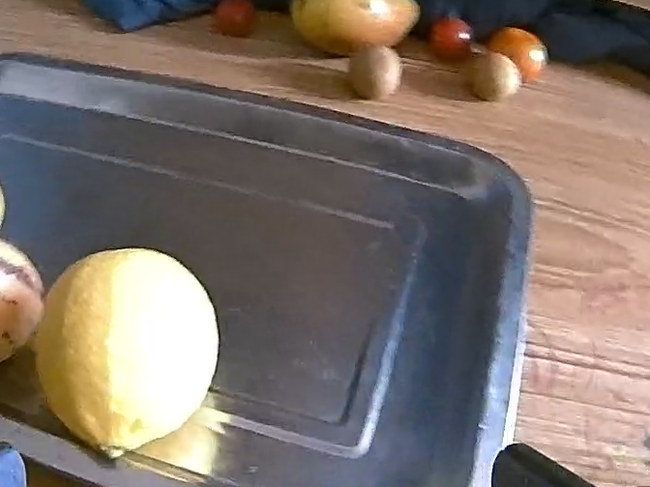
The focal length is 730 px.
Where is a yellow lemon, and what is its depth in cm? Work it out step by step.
Pixel: (129, 328)
Edges: (90, 255), (162, 435)
Span in the image = √((162 - 90)² + (435 - 255)²) = 194 px
Actual span ≈ 5.8 cm
Distance from the camera = focal length · actual span / span in the image = 730 · 5.8 / 194 = 21.8 cm
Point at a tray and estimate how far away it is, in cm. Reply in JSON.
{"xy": [359, 258], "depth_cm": 28.9}
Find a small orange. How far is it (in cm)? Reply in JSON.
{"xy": [516, 44], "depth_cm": 37.2}
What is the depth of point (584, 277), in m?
0.284
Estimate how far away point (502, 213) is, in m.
0.295
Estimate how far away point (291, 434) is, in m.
0.235
